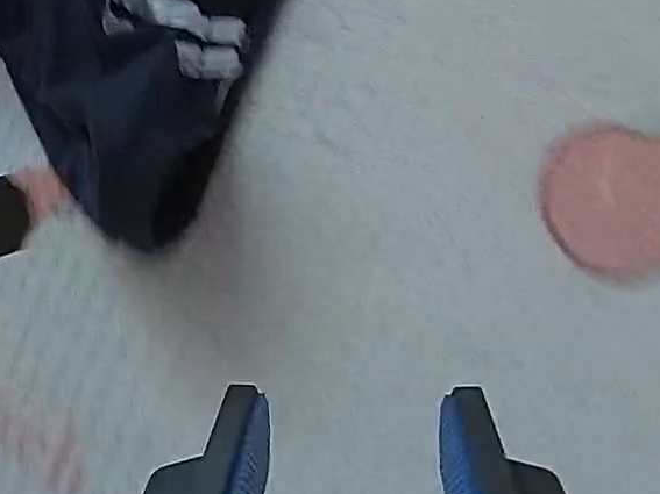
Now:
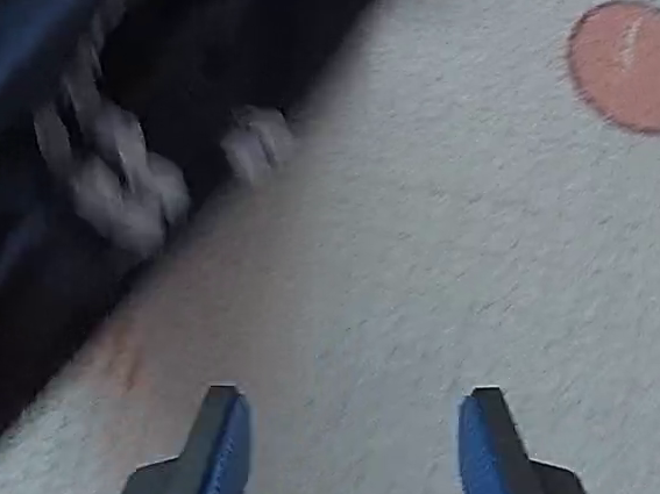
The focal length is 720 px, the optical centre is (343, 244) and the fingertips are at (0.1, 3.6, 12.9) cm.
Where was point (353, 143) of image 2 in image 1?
[302, 272]
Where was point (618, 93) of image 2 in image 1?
[591, 233]
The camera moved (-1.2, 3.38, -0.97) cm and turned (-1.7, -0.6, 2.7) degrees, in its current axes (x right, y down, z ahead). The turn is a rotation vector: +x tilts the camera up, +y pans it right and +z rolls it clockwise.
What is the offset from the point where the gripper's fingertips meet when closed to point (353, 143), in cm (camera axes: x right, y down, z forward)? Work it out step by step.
Match in image 1: (302, 272)
Lens distortion: small
Without the rotation = (302, 272) rotated by (1.7, 0.6, -2.7) degrees = (310, 252)
Parallax in y = 252 - 143 = 109 px
Pixels from centre = 252 - 244 = 8 px
Depth = (focal length · move down - pixels from centre · move ahead) / parallax = (720 · 3.38 - 8 · (-0.97)) / 109 = (2433.6 - (-7.76)) / 109 = 2441.36 / 109 = 22.4 cm
Right of the camera = (x - centre x) · depth / focal length = (353 - 343) · 22.4 / 720 = 0.3 cm
Down from the camera = (y - centre y) · depth / focal length = (143 - 244) · 22.4 / 720 = -3.1 cm
From the fingertips = (right, down, depth) - fingertips = (0.3, -3.1, 22.4) - (0.1, 3.6, 12.9) = (0.2, -6.7, 9.5) cm
Between the fingers? no
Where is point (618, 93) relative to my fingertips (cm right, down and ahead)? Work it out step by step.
Match in image 1: (591, 233)
Lens distortion: too large to triangulate
Depth ≈ 21.2 cm
Right of the camera ≈ 8.7 cm
Down from the camera ≈ -4.8 cm
From the fingertips = (right, down, depth) - fingertips = (8.7, -4.8, 21.2) - (0.1, 3.6, 12.9) = (8.6, -8.4, 8.3) cm
Between the fingers? no
